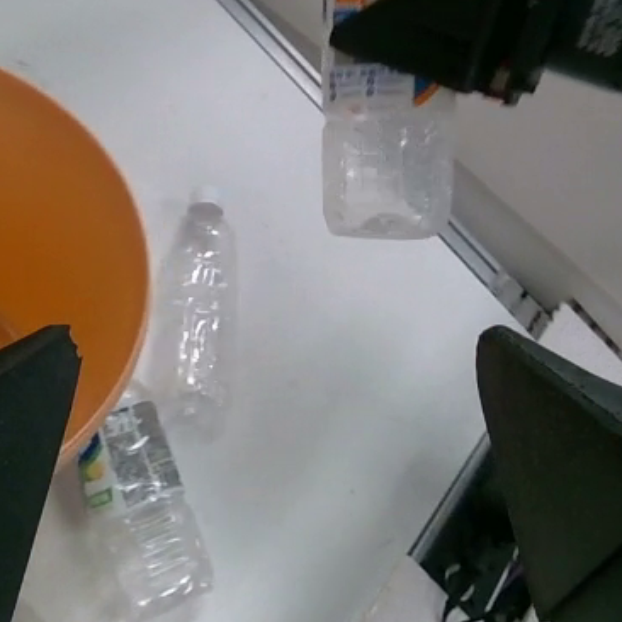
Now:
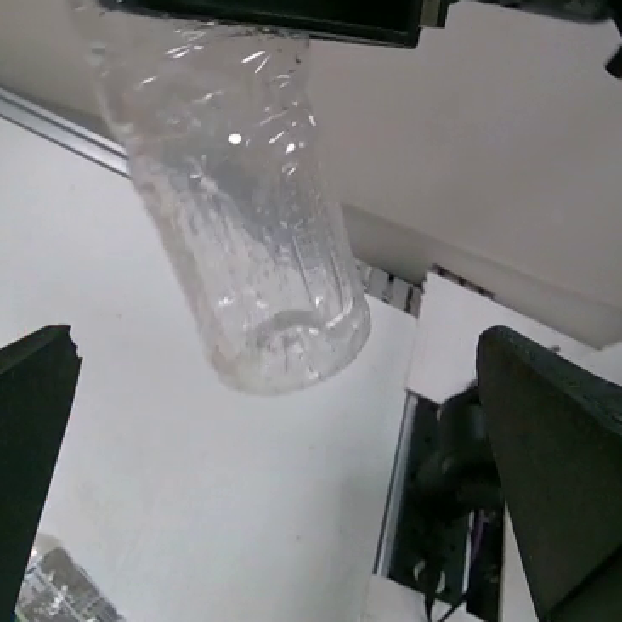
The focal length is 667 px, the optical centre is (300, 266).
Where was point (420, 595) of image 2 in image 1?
[444, 594]
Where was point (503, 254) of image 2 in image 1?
out of view
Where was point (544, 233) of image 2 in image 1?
out of view
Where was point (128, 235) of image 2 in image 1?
[298, 157]
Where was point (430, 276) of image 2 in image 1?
[564, 307]
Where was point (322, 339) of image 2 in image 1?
moved
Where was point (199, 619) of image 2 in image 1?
[241, 520]
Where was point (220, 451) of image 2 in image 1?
[310, 382]
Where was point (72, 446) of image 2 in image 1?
[186, 322]
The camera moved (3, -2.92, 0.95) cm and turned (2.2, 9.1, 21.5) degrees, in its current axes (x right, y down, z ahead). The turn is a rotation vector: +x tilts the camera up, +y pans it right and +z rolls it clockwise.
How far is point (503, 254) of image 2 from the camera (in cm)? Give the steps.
In image 1: out of view, so can't triangulate
Depth by eye ≈ 82.0 cm
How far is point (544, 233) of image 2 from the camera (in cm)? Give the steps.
In image 1: out of view, so can't triangulate
Depth by eye ≈ 78.9 cm
